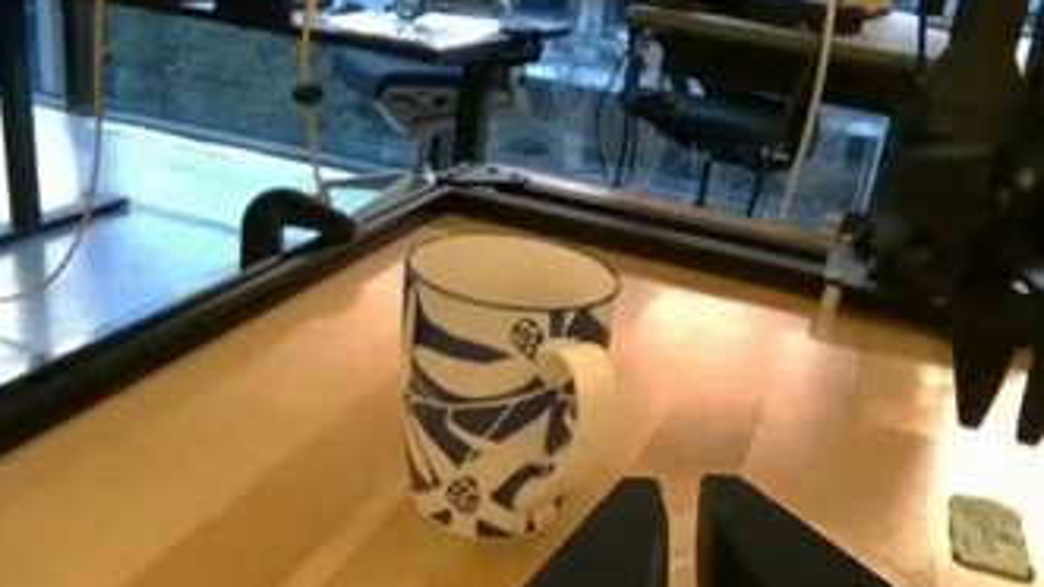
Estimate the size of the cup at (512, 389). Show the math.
True size ≈ 12.4 cm
Edges: (512, 238), (512, 538)
Size in pixels = 538 - 238 = 300 px
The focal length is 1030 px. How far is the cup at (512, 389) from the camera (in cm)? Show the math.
Distance = focal length · true size / size in pixels = 1030 · 12.4 / 300 = 42.6 cm
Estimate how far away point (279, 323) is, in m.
0.584
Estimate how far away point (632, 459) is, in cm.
49.9
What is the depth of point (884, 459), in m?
0.537
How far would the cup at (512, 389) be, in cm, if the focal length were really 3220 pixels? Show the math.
Distance = focal length · true size / size in pixels = 3220 · 12.4 / 300 = 133.1 cm
